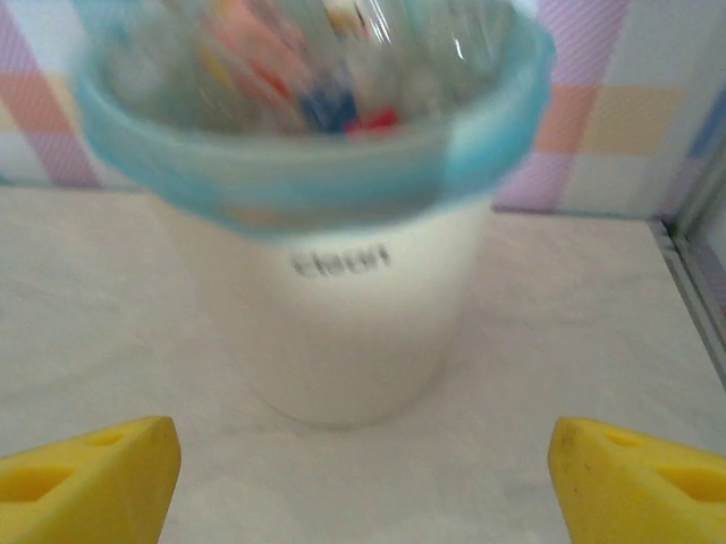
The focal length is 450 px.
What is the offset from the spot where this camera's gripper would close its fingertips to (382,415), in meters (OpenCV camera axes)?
(0.021, 0.093, 0.310)

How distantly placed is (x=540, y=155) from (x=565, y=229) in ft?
0.330

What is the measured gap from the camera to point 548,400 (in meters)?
0.415

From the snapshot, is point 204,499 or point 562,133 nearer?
point 204,499

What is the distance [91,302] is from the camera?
1.718ft

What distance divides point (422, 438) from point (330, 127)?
27.4 cm

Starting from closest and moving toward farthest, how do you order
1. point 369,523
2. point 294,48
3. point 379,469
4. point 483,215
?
point 483,215
point 294,48
point 369,523
point 379,469

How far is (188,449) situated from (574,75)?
55.6 cm

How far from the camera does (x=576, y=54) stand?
1.569ft

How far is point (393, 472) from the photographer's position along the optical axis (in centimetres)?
37.7

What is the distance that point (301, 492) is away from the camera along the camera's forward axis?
0.369 meters

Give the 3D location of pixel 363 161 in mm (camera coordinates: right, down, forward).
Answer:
(2, -45, 180)

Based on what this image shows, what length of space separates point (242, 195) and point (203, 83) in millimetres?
199

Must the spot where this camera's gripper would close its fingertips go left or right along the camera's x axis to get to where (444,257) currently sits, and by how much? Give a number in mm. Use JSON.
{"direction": "right", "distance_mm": 49}

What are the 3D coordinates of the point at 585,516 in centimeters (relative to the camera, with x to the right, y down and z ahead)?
(4.1, 4.4, 8.0)

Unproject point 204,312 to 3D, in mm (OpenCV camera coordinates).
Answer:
(-174, 44, 505)

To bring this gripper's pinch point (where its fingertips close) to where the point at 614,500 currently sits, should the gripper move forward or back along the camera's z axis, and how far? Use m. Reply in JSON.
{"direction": "back", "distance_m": 0.022}

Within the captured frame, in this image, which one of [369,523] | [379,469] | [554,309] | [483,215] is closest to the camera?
[483,215]

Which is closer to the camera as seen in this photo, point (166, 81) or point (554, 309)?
point (166, 81)

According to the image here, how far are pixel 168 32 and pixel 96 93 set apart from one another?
0.403ft

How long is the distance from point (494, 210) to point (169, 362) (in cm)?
44.8

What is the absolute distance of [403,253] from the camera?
0.764ft

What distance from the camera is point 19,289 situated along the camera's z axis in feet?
1.776

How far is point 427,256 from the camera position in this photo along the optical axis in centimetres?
24.7

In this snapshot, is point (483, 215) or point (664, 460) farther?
point (483, 215)

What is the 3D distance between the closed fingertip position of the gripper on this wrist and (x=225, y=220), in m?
0.133

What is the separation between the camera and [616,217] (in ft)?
2.030
